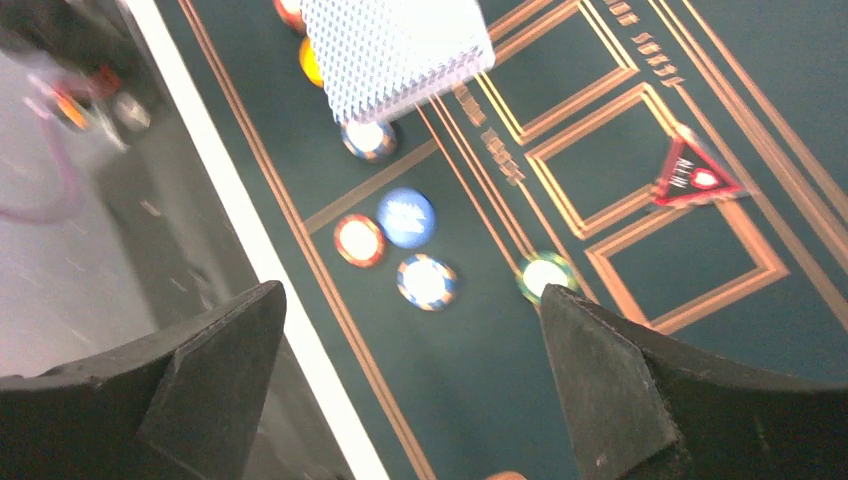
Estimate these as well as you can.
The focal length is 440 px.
<question>Out of the red striped chip located at (360, 240) and the blue-and-white striped chip located at (425, 275), which is closer to the end effector?</question>
<answer>blue-and-white striped chip</answer>
